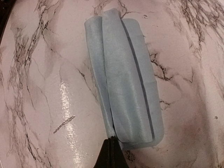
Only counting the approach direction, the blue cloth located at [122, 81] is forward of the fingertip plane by 1.2 in.
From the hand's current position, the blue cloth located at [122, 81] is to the right.
